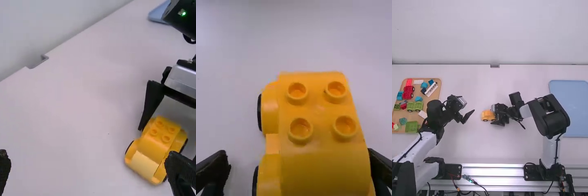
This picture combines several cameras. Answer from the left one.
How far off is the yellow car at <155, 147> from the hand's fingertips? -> About 0.144 m.
